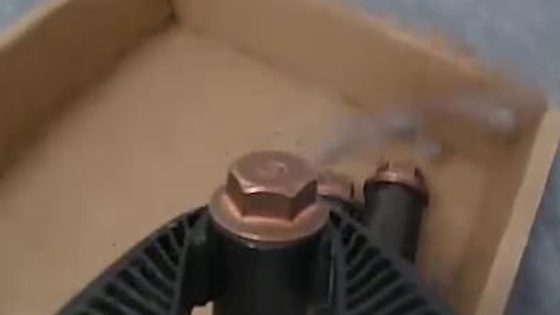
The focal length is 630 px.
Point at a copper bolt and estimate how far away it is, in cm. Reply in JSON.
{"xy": [265, 201], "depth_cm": 11.3}
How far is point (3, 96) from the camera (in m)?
0.19
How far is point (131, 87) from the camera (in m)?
0.23
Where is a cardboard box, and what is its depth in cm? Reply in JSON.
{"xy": [96, 123], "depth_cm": 22.0}
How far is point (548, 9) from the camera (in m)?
0.28
